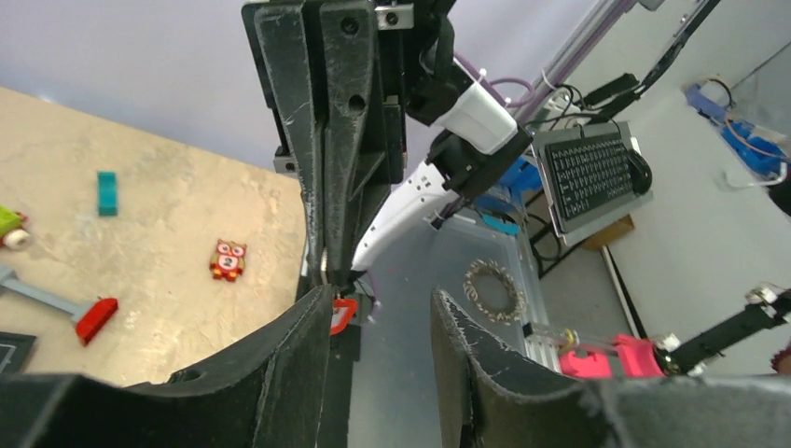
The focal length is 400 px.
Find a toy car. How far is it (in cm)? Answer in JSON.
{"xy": [15, 237], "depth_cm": 55.2}
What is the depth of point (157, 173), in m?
0.733
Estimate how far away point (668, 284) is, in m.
2.424
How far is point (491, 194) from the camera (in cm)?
117.2
